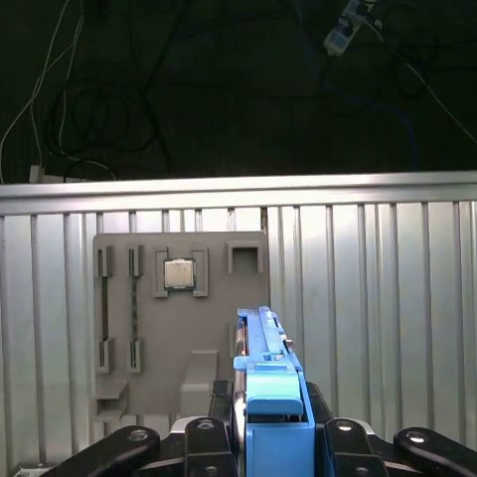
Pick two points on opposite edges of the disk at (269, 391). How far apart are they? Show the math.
Physical size ≈ 2.4 cm
Opposite edges: (236, 391), (308, 391)
Size in pixels = 308 - 236 = 72 px
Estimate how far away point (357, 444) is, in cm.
9.9
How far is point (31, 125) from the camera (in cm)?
130.8
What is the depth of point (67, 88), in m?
1.309
